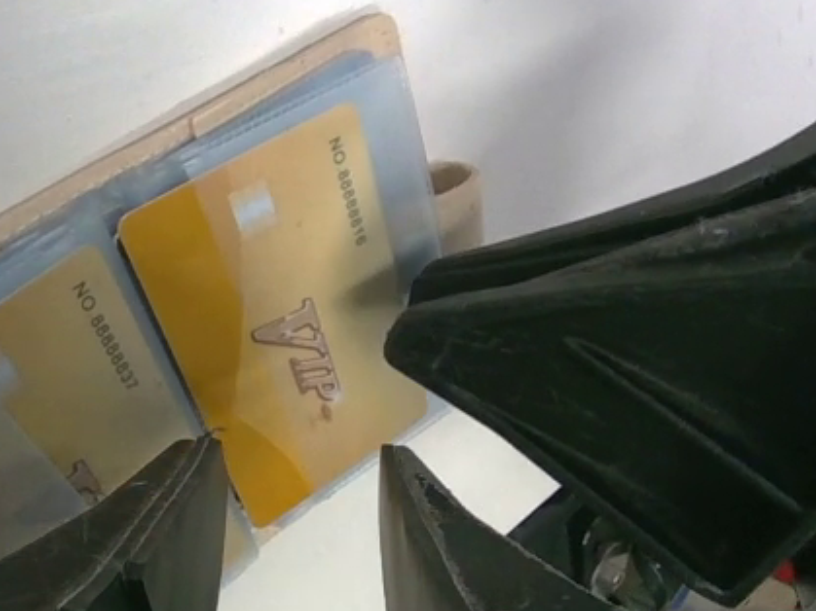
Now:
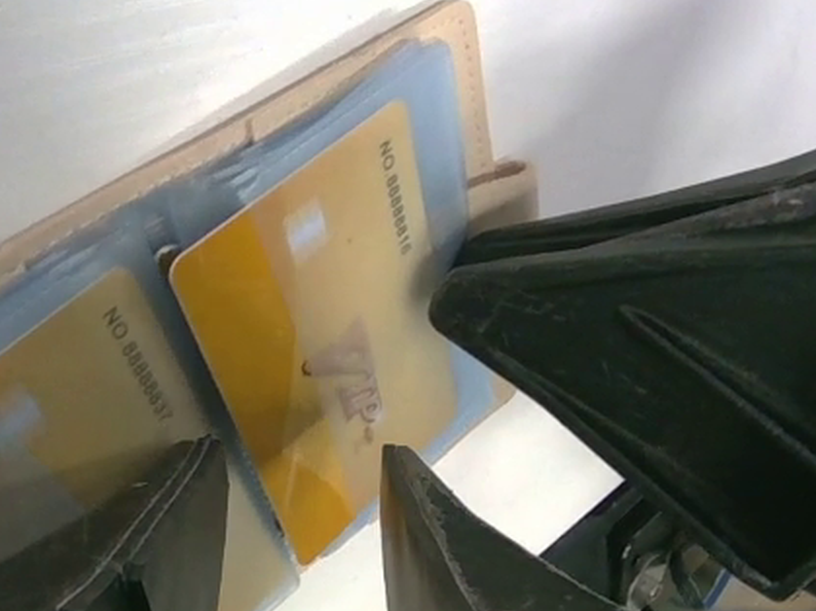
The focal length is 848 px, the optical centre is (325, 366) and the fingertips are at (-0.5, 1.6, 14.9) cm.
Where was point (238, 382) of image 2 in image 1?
[191, 348]
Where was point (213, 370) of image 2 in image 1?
[167, 336]
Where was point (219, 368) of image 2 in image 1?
[172, 334]
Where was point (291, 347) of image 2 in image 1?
[239, 315]
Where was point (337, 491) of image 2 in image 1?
[294, 462]
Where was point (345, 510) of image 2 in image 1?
[303, 483]
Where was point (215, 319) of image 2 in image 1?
[168, 286]
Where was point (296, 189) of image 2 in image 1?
[243, 169]
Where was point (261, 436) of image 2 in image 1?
[215, 402]
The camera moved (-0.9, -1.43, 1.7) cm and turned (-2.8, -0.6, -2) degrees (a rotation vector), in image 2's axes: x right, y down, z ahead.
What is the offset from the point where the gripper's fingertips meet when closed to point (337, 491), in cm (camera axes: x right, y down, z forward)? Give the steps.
Same point in image 1: (294, 462)
Lens distortion: small
With the camera's turn undone = (294, 462) rotated by (2.8, 0.6, 2) degrees = (300, 419)
Disparity in y = 419 − 491 = -72 px
Pixels from centre = 419 − 366 = 53 px
Depth = (focal length × move down − pixels from centre × move ahead) / disparity = (848 × (-1.43) − 53 × 1.7) / (-72) = (-1212.64 − 90.1) / (-72) = -1302.74 / (-72) = 18.1 cm
Right of the camera = (x − centre x) × depth / focal length = (337 − 325) × 18.1 / 848 = 0.3 cm
Down from the camera = (y − centre y) × depth / focal length = (491 − 366) × 18.1 / 848 = 2.7 cm
From the fingertips = (right, down, depth) − fingertips = (0.3, 2.7, 18.1) − (-0.5, 1.6, 14.9) = (0.8, 1.1, 3.2) cm
Between the fingers? no
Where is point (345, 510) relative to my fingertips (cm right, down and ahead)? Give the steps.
Same point in image 1: (303, 483)
Lens distortion: small
With the camera's turn undone = (303, 483) rotated by (2.8, 0.6, 2) degrees = (309, 440)
Disparity in y = 440 − 510 = -70 px
Pixels from centre = 440 − 366 = 74 px
Depth = (focal length × move down − pixels from centre × move ahead) / disparity = (848 × (-1.43) − 74 × 1.7) / (-70) = (-1212.64 − 125.8) / (-70) = -1338.44 / (-70) = 19.1 cm
Right of the camera = (x − centre x) × depth / focal length = (345 − 325) × 19.1 / 848 = 0.5 cm
Down from the camera = (y − centre y) × depth / focal length = (510 − 366) × 19.1 / 848 = 3.2 cm
From the fingertips = (right, down, depth) − fingertips = (0.5, 3.2, 19.1) − (-0.5, 1.6, 14.9) = (1.0, 1.6, 4.2) cm
Between the fingers? no
